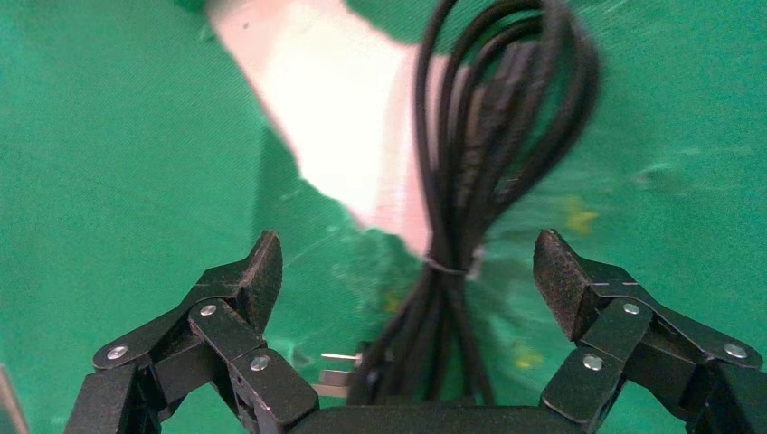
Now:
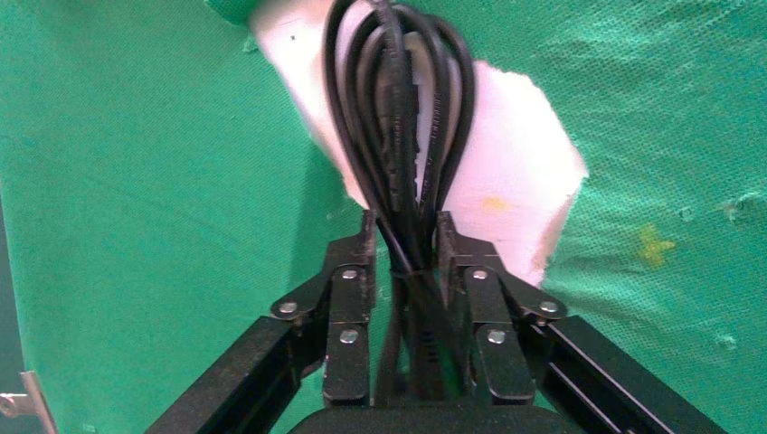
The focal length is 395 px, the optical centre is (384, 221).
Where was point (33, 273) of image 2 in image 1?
[0, 263]
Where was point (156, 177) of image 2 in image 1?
[121, 163]
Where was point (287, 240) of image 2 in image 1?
[245, 221]
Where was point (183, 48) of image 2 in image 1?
[143, 37]
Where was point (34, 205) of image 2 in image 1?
[0, 194]
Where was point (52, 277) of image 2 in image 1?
[19, 266]
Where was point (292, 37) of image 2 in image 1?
[245, 25]
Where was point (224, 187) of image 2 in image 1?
[185, 171]
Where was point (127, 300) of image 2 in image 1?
[94, 287]
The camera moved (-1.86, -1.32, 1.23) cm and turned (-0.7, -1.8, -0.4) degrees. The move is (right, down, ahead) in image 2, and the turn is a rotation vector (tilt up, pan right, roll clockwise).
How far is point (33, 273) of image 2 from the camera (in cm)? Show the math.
Match in image 1: (0, 263)
Lens distortion: small
Corrected for the turn = (0, 263) rotated by (0.7, 1.8, 0.4) degrees = (24, 254)
Shift in y = 254 − 273 = -19 px
Pixels from centre = 254 − 221 = 33 px
Depth = (focal length × move down − pixels from centre × move ahead) / shift = (395 × (-1.32) − 33 × 1.23) / (-19) = (-521.4 − 40.59) / (-19) = -561.99 / (-19) = 29.6 cm
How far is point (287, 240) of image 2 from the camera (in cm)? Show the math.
Match in image 1: (245, 221)
Lens distortion: small
Corrected for the turn = (245, 221) rotated by (0.7, 1.8, 0.4) degrees = (259, 215)
Shift in x = 259 − 287 = -28 px
Pixels from centre = 259 − 384 = -125 px
Depth = (focal length × move right − pixels from centre × move ahead) / shift = (395 × (-1.86) − (-125) × 1.23) / (-28) = (-734.7 − (-153.75)) / (-28) = -580.95 / (-28) = 20.7 cm
